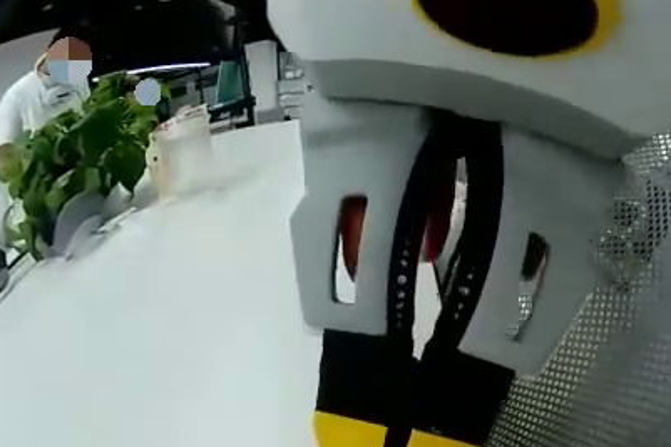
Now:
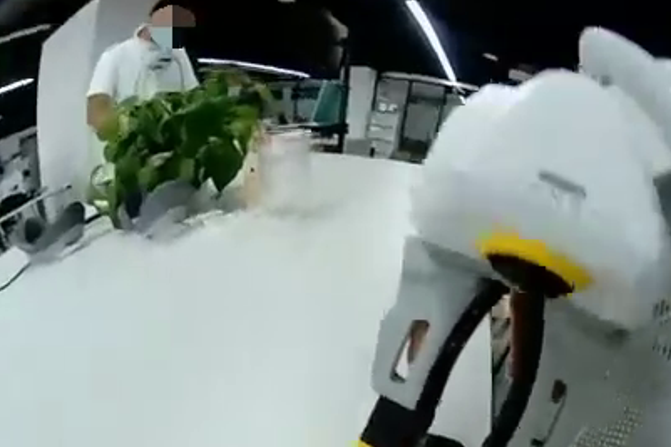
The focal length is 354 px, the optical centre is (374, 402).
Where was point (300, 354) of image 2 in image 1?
[229, 320]
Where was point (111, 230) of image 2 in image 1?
[34, 264]
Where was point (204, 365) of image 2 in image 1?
[136, 362]
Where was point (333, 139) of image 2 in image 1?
[243, 115]
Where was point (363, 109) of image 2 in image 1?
[269, 81]
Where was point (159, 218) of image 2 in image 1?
[75, 234]
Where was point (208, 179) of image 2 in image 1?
[117, 184]
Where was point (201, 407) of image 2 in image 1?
[138, 405]
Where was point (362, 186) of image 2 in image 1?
[275, 149]
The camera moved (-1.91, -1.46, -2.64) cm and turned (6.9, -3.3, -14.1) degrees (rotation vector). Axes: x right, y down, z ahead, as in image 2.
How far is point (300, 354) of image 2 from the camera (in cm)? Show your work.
Match in image 1: (229, 320)
Lens distortion: too large to triangulate
Estimated depth ≈ 28.0 cm
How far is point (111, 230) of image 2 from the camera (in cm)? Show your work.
Match in image 1: (34, 264)
Lens distortion: too large to triangulate
Estimated depth ≈ 46.4 cm
